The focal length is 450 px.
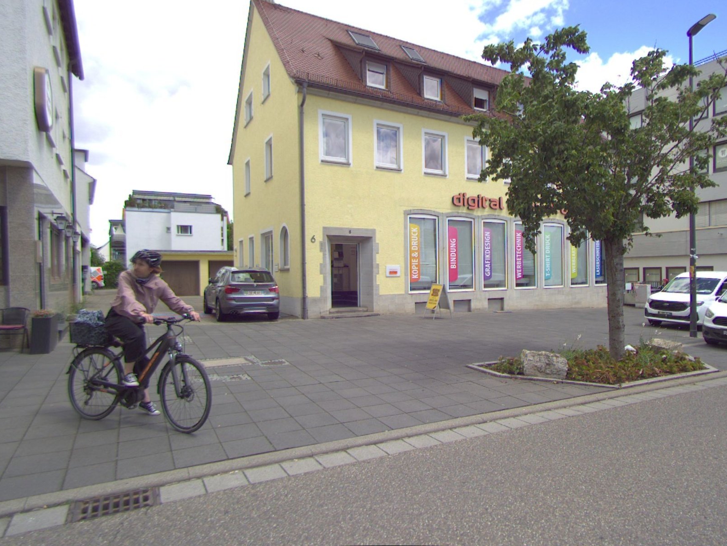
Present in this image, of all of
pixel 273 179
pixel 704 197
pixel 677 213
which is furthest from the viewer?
pixel 704 197

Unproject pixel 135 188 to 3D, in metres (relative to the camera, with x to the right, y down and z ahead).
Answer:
(-23.92, -8.53, 48.94)

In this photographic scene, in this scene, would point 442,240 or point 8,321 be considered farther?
point 442,240

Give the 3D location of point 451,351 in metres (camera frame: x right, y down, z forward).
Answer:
(1.67, 1.42, 8.32)

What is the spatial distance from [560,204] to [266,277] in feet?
30.0

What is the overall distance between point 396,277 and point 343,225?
269 cm

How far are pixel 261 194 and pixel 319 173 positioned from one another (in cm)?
469

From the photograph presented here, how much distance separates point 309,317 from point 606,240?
361 inches

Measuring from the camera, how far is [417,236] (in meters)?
16.7

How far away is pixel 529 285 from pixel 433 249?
17.5 feet

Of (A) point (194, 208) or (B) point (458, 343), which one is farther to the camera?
(A) point (194, 208)

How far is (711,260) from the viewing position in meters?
25.0

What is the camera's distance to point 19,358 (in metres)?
7.26

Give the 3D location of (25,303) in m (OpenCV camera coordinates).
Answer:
(-6.16, 0.54, 8.61)

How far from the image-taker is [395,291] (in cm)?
1623

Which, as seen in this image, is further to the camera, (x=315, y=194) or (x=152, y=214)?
(x=152, y=214)

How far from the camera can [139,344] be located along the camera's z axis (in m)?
4.54

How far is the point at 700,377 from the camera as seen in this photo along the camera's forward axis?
6.77 metres

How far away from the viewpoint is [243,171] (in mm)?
21661

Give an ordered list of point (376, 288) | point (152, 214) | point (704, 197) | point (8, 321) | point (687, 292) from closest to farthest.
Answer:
point (8, 321) → point (687, 292) → point (376, 288) → point (704, 197) → point (152, 214)

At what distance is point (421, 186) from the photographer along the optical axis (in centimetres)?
1676

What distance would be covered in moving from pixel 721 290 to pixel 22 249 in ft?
50.8

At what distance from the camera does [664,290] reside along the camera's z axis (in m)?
14.0
